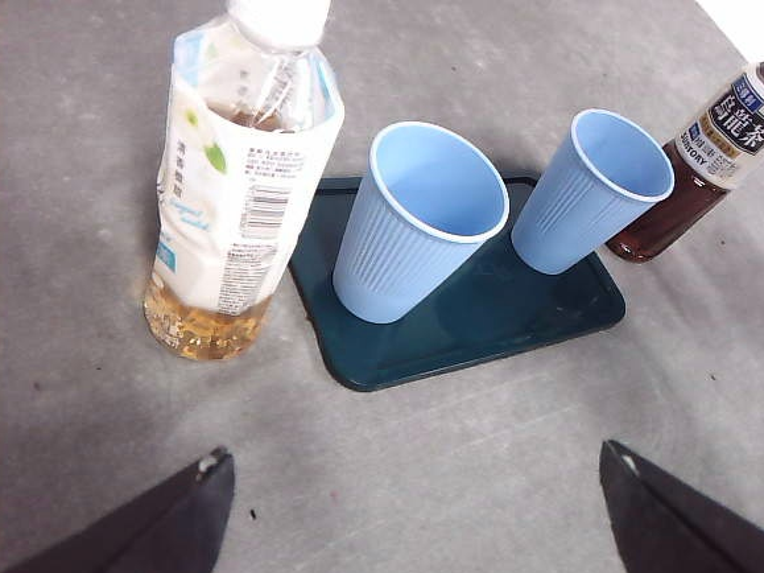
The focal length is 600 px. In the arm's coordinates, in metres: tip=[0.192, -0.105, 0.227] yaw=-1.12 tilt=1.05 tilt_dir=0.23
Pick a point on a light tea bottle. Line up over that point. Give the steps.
Light tea bottle: pixel (244, 185)
Going straight down, the gripper lands: below the picture
Gap right in the picture ≈ -0.050 m
Gap up in the picture ≈ 0.124 m
Picture right, in the arm's axes = (cos(yaw), sin(yaw)) = (cos(-1.12), sin(-1.12)) = (0.436, -0.900)
Picture up, in the arm's axes = (-sin(yaw), cos(yaw)) = (0.900, 0.436)
Move = gap right * picture right + gap up * picture up = -0.050 * (0.436, -0.900) + 0.124 * (0.900, 0.436) = (0.090, 0.099) m
Goal = tip + move = (0.192, -0.105) + (0.090, 0.099) = (0.282, -0.006) m
Distance to move = sqrt(0.090^2 + 0.099^2) = 0.134 m
Already lined up (within 0.02 m)? 0.134 >= 0.02, so no
